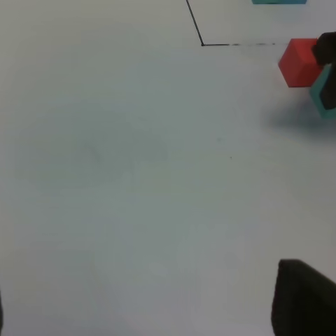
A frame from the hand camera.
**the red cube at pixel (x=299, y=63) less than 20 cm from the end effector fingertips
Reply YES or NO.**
NO

